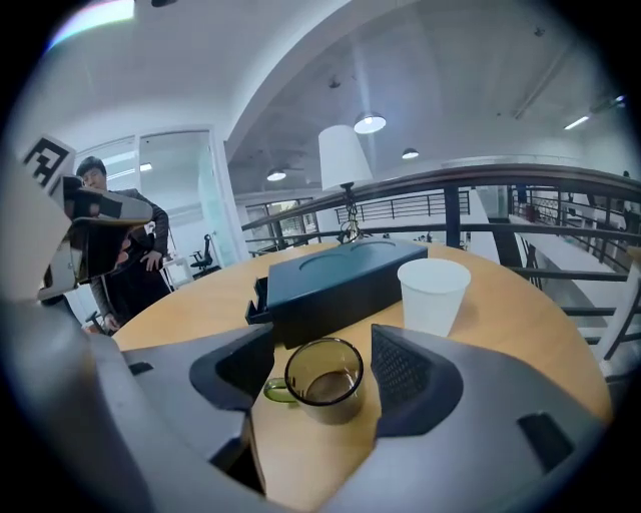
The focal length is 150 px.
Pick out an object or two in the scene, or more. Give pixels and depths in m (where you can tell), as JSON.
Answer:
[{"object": "table", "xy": [501, 301]}, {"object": "glass cup", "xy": [326, 399]}, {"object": "tray", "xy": [341, 276], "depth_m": 0.183}]

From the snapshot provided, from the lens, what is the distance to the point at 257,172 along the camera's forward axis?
4.424 metres

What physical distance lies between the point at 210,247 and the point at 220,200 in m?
3.081

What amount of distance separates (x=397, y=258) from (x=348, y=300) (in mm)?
91

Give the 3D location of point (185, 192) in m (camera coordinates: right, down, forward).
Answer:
(-3.723, -1.714, 3.225)

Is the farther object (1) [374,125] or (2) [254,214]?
(2) [254,214]

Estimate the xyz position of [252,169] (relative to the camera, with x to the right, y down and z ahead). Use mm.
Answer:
(-2162, -2737, 4300)

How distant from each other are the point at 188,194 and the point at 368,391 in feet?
17.074

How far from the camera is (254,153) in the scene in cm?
377.3

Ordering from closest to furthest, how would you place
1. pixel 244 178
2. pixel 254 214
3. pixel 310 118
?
pixel 310 118
pixel 244 178
pixel 254 214

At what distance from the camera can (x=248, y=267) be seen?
59.6 cm

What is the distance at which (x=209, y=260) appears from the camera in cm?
368.7

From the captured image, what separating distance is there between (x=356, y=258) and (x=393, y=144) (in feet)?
18.592

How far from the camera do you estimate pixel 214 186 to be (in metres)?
1.582

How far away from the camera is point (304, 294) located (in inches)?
6.28

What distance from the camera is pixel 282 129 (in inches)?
120.76

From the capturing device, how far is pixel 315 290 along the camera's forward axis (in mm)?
163

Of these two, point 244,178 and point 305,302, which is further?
point 244,178
